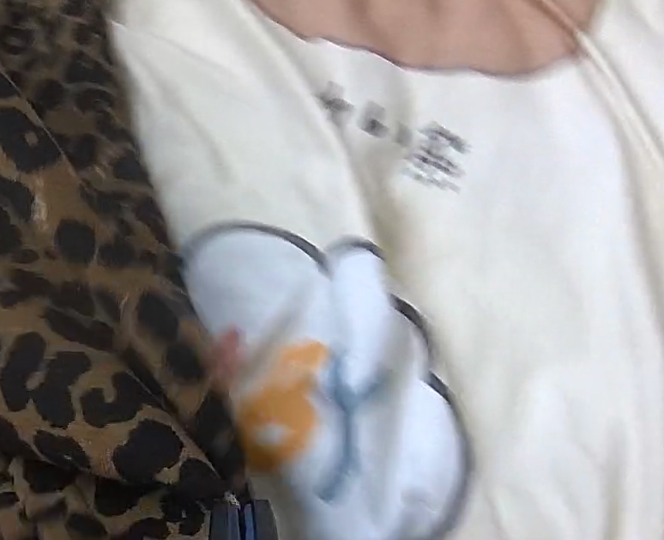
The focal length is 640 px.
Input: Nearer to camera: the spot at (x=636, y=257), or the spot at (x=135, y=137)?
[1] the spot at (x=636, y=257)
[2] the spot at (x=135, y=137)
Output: 1
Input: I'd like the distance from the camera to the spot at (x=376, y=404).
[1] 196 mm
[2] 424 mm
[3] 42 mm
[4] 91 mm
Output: 1
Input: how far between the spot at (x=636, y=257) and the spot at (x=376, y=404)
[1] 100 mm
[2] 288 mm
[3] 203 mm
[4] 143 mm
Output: 1
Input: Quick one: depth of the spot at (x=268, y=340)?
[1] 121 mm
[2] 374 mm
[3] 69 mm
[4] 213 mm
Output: 4
